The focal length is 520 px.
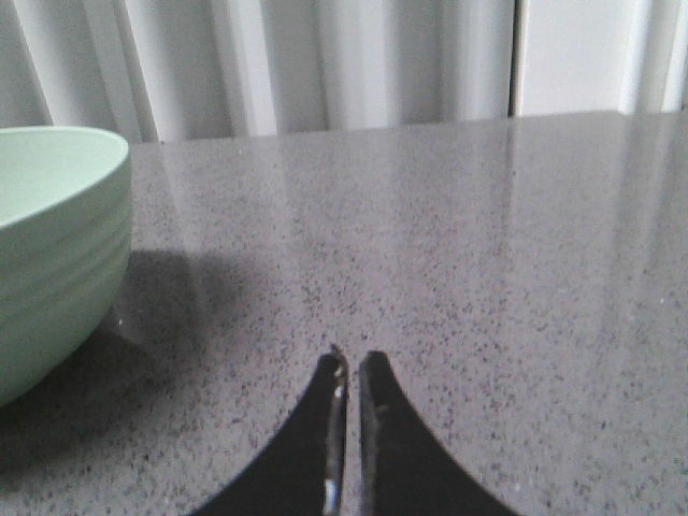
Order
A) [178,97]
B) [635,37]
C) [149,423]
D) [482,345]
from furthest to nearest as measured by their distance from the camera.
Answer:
[178,97], [635,37], [482,345], [149,423]

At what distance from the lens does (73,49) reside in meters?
0.619

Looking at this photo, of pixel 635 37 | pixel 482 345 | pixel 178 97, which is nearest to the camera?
pixel 482 345

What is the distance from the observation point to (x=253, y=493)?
2.62 inches

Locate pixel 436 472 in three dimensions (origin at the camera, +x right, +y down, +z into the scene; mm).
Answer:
(12, 30, 71)

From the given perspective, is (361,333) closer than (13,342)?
No

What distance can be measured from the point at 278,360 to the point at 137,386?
0.213 feet

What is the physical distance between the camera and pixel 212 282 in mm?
326

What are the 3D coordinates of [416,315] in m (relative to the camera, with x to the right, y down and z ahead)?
(0.036, 0.036, 0.276)

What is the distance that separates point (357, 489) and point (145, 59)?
628 millimetres

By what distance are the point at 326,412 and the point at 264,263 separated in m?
0.262

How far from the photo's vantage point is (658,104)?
60.7 centimetres

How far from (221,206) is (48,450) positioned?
0.847 feet

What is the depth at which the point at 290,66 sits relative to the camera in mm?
621

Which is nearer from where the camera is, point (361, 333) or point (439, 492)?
point (439, 492)

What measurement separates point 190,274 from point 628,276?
0.851ft

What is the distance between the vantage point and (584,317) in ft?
0.863

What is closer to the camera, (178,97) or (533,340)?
(533,340)

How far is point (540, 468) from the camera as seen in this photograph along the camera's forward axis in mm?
187

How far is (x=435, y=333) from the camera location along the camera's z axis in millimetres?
261

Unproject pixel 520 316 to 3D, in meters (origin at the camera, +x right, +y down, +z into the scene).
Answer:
(0.088, 0.035, 0.268)

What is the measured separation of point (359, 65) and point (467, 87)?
0.424ft

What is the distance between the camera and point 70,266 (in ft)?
0.655
